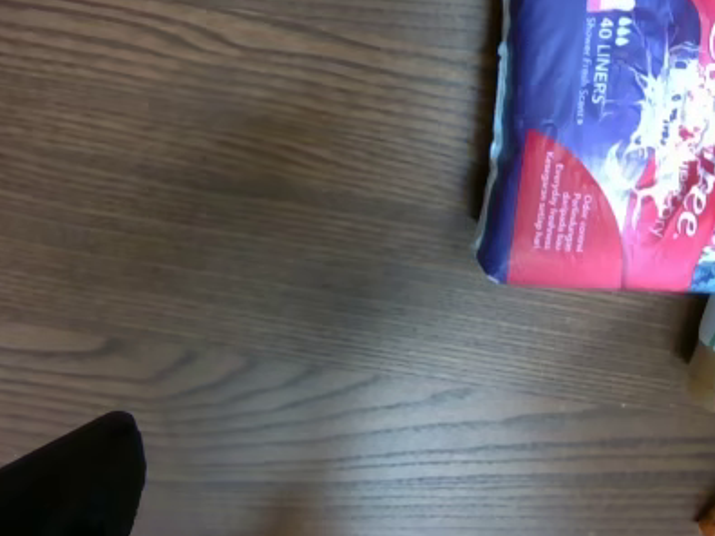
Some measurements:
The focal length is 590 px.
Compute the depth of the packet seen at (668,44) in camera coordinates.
20.8 centimeters
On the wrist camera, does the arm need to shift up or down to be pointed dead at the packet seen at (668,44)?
Up
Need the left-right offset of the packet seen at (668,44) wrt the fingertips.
Right: 8.2 centimeters
